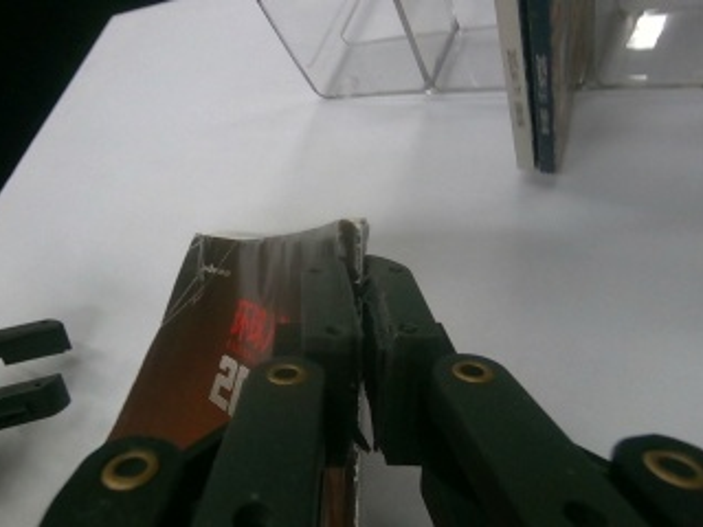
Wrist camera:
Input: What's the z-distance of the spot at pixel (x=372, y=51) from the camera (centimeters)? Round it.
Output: About 31 cm from the camera.
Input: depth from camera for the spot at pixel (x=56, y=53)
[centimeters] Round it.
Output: Its depth is about 123 cm.
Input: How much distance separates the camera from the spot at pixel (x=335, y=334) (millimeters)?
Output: 78 mm or so.
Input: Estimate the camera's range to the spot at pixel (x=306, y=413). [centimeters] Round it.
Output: It's roughly 6 cm from the lens.
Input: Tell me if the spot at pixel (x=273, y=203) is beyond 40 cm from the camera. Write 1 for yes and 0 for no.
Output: 0
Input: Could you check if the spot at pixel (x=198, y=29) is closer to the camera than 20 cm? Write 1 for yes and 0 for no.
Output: 0
